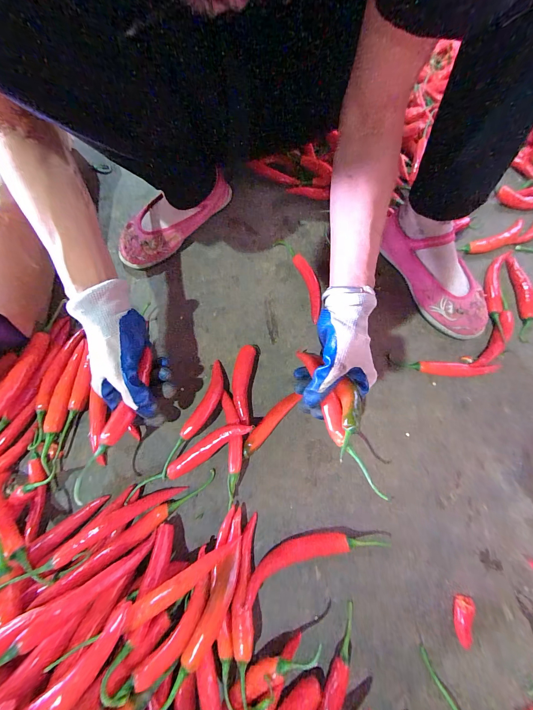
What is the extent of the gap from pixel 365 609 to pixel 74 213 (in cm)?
52.5

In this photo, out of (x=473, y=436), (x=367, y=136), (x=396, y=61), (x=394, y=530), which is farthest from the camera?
(x=473, y=436)

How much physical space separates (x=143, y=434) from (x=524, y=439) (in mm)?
500

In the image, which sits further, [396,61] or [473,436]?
[473,436]

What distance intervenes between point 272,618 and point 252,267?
18.04 inches

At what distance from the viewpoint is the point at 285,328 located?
41.6cm

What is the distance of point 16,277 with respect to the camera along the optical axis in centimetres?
33.3

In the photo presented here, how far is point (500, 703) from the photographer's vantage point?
0.861 feet

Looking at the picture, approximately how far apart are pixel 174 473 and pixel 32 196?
0.33 meters

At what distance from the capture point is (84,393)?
0.36 meters

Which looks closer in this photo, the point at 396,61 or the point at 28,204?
the point at 396,61

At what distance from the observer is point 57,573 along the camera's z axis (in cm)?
27.3

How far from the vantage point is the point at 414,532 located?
0.32 m

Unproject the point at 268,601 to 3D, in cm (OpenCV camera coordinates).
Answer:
(0.2, 26.4, 29.1)

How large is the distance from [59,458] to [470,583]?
0.50 meters

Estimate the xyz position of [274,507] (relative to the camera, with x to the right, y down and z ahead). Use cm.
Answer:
(1.0, 18.4, 32.8)

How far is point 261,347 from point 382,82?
1.004ft

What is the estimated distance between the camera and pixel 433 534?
317 millimetres

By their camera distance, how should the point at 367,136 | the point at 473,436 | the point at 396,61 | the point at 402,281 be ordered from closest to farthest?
1. the point at 396,61
2. the point at 367,136
3. the point at 473,436
4. the point at 402,281

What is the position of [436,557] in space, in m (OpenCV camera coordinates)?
(0.193, 0.230, 0.308)

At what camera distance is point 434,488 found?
1.100 ft

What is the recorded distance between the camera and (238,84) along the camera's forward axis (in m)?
0.44
